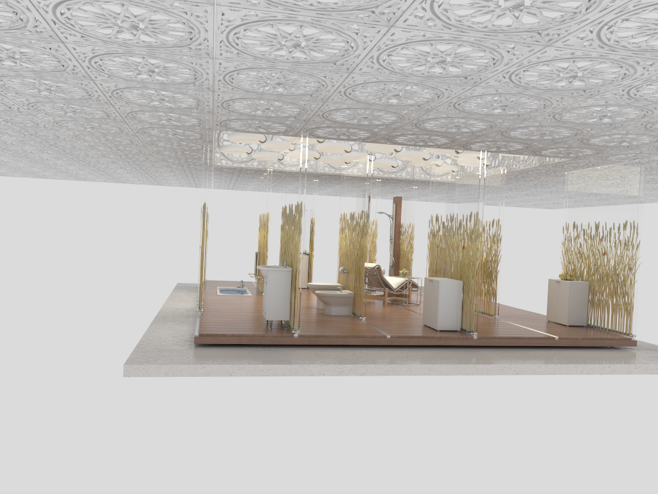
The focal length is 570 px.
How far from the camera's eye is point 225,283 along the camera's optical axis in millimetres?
14194

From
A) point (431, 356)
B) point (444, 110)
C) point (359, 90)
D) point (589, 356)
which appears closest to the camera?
point (359, 90)

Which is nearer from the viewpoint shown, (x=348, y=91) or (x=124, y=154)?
(x=348, y=91)

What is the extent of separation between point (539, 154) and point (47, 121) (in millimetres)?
7710

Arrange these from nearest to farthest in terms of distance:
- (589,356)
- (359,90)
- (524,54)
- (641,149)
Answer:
(524,54), (359,90), (589,356), (641,149)

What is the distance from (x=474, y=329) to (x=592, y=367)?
1.55 m

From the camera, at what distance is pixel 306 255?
45.7 feet

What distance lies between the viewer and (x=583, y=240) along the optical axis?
9499mm

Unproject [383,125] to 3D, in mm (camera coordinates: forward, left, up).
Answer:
(7635, -736, 1623)

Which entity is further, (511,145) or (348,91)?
(511,145)

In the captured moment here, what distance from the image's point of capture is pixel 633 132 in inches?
290

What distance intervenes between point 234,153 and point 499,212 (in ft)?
19.3

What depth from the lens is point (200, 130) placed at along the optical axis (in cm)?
859

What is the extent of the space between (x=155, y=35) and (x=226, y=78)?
3.84 ft

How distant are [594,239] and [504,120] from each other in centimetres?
344

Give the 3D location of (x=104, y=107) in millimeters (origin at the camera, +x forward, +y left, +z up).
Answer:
(7279, 2869, 1777)

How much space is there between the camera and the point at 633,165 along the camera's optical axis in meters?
8.44

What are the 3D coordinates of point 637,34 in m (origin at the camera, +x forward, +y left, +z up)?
(4.02, -2.17, 1.50)

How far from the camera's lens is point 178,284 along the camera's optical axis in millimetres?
15022

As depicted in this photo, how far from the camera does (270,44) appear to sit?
4559 millimetres

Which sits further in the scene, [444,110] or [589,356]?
[589,356]

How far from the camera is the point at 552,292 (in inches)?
381

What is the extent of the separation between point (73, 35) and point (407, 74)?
2.84 meters
